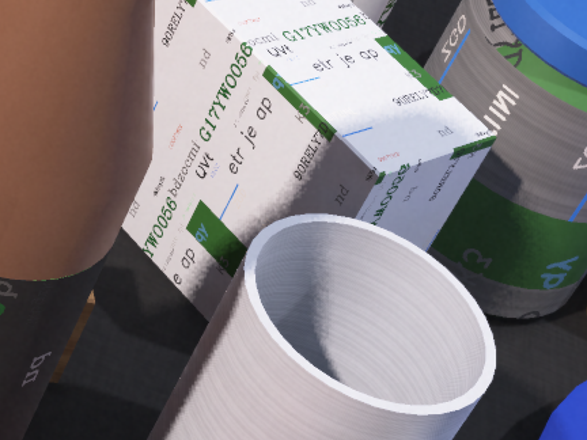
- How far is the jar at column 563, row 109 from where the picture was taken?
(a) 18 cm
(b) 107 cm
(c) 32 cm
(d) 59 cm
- d
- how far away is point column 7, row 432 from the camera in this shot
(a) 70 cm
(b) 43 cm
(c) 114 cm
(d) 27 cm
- b
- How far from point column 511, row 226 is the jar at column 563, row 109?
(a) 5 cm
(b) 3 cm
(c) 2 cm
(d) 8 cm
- a
